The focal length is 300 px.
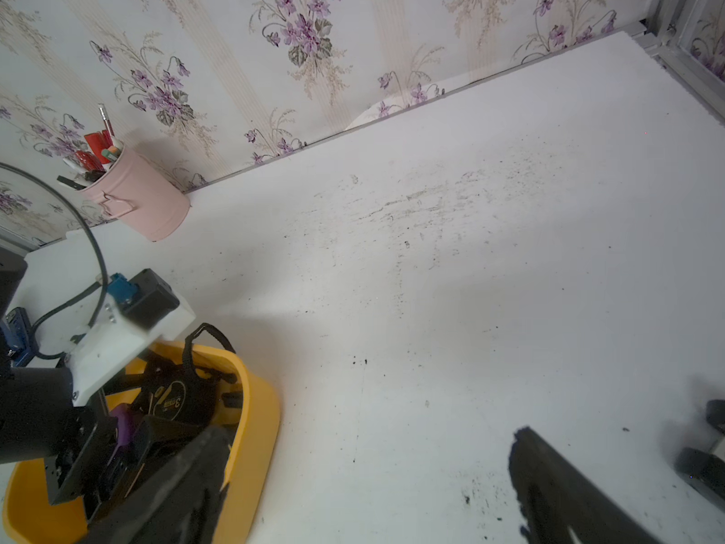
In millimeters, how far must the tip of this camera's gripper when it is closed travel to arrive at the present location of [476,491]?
171

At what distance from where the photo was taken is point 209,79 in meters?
0.436

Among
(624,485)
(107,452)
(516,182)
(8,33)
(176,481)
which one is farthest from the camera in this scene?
(8,33)

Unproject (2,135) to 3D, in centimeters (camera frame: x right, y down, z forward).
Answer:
(-57.5, -20.3, 48.6)

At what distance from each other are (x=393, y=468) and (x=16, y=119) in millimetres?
700

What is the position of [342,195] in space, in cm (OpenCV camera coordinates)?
(-2.5, -9.4, 40.2)

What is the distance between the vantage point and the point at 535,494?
3.22 inches

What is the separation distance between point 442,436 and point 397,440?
0.036m

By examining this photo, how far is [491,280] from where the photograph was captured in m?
0.281

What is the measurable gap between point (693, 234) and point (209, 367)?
0.427 m

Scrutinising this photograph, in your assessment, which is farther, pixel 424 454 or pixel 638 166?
pixel 638 166

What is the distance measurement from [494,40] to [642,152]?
0.792 ft

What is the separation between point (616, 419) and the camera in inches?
8.12

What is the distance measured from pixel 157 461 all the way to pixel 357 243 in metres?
0.258

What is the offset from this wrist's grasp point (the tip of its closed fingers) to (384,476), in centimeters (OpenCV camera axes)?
(1.6, 9.8, 14.2)

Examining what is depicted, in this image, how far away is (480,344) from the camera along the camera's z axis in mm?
258

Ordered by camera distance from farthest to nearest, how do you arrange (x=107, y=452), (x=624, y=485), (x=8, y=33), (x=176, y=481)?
(x=8, y=33)
(x=107, y=452)
(x=624, y=485)
(x=176, y=481)

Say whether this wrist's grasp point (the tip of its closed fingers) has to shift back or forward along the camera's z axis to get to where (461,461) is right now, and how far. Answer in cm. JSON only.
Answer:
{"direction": "forward", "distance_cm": 13.0}

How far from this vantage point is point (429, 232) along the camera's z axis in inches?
12.94

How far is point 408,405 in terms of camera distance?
0.837 ft

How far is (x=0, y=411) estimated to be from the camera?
0.640 ft

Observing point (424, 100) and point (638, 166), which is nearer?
point (638, 166)

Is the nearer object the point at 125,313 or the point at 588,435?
the point at 588,435

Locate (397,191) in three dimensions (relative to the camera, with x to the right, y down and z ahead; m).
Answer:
(0.043, -0.092, 0.373)

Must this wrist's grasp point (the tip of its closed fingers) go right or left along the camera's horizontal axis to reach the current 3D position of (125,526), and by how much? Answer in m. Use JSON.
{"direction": "left", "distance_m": 0.047}

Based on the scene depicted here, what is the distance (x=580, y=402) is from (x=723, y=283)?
133 mm

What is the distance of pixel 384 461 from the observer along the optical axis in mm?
242
